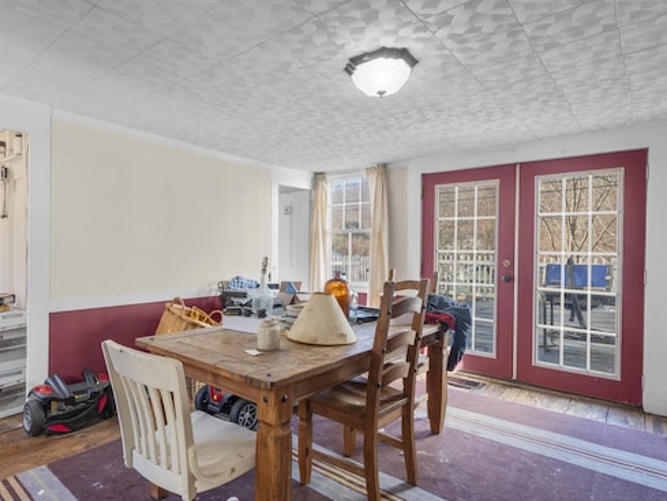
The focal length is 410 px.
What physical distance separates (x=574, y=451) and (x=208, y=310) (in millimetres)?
3229

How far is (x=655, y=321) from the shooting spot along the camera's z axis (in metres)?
3.57

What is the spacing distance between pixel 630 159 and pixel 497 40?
2.27m

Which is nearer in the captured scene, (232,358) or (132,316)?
(232,358)

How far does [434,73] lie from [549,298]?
2.57 m

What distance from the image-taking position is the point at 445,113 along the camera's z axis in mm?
3234

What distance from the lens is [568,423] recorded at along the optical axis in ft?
10.6

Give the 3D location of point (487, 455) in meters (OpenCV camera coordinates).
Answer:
(0.95, 1.28, 2.68)

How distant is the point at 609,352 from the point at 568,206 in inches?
51.7

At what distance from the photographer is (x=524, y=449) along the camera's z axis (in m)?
2.78

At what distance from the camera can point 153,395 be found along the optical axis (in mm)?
1367

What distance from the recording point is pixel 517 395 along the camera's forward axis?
3.86 m

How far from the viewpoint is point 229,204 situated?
4.46 meters

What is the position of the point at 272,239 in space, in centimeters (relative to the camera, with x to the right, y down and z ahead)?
(-77, -13, 506)

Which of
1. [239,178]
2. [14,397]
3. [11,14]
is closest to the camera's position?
[11,14]

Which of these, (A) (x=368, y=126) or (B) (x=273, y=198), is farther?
(B) (x=273, y=198)

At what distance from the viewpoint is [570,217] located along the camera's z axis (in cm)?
395

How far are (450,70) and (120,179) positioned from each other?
8.82 feet

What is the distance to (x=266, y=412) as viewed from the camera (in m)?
1.52

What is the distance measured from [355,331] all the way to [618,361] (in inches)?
106

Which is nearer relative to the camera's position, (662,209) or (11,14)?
(11,14)

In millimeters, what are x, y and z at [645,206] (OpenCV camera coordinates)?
(2495, -351, 3608)

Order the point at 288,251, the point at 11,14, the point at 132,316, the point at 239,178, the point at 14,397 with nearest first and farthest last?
the point at 11,14 → the point at 14,397 → the point at 132,316 → the point at 239,178 → the point at 288,251
